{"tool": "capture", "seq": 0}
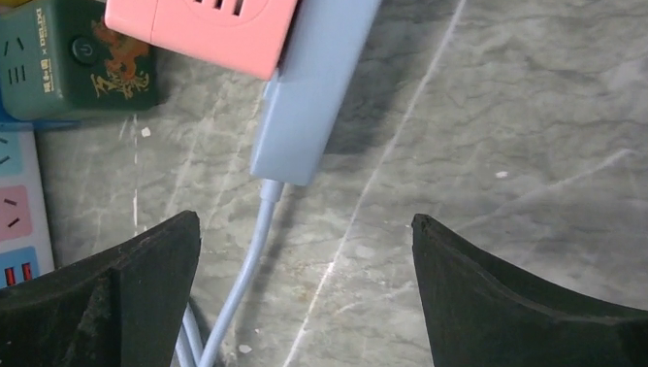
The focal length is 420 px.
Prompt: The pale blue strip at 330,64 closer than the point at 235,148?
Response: Yes

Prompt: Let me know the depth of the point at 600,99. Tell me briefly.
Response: Close to 6.5 inches.

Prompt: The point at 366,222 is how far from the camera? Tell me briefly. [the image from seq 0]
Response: Roughly 8.2 inches from the viewpoint.

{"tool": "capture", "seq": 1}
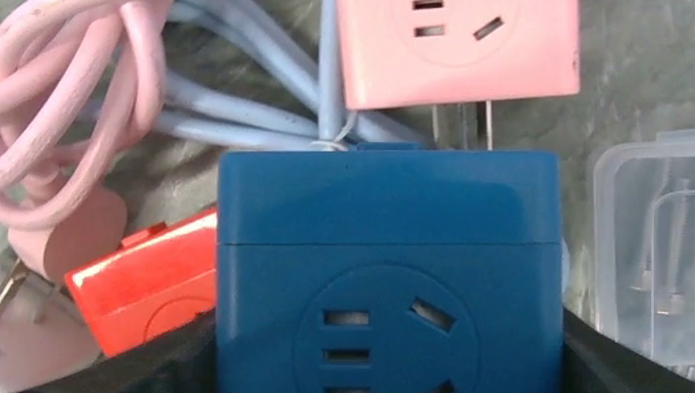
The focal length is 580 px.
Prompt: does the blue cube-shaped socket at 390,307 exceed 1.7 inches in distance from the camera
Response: Yes

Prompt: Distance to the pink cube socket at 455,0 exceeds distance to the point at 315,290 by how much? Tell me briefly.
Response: Looks like 1.6 inches.

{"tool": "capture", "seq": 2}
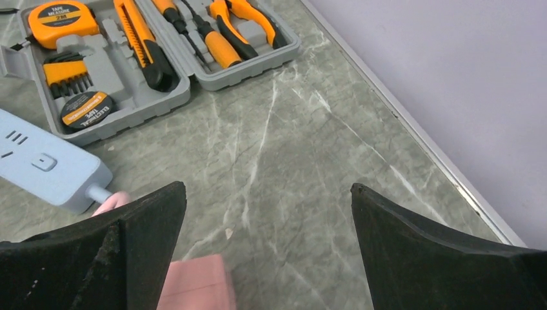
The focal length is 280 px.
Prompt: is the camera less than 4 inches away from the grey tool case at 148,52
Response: No

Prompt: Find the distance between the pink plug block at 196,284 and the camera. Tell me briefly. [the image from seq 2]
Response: Approximately 5.7 inches.

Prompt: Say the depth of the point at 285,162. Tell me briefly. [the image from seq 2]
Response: The depth is 10.0 inches.

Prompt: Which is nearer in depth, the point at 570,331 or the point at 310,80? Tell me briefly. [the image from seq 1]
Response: The point at 570,331 is closer.

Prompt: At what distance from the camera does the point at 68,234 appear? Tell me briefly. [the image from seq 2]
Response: The depth is 3.1 inches.

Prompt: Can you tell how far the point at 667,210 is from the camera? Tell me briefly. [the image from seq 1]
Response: Its depth is about 7.0 inches.

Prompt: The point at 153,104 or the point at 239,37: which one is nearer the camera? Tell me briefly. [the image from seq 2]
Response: Going with the point at 153,104.

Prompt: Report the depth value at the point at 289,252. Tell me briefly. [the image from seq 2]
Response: Around 8.4 inches.

